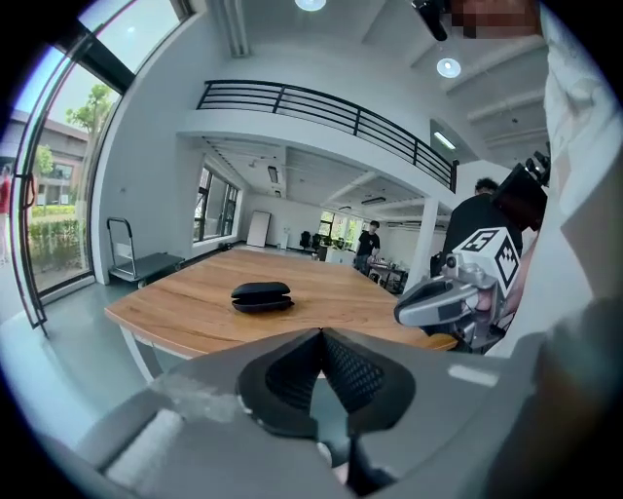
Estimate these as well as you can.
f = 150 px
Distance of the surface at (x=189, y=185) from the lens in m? ~2.11 m
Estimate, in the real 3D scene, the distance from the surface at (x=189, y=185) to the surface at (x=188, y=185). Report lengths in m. ~0.03 m
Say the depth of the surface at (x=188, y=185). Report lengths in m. ~2.08 m
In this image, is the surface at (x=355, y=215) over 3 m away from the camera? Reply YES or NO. YES
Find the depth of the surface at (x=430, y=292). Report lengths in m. ~0.18 m
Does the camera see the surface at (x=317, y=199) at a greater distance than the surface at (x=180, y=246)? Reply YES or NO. YES
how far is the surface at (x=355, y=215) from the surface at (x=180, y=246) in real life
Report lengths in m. ~5.34 m
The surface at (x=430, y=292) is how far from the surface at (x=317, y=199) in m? ~5.01 m
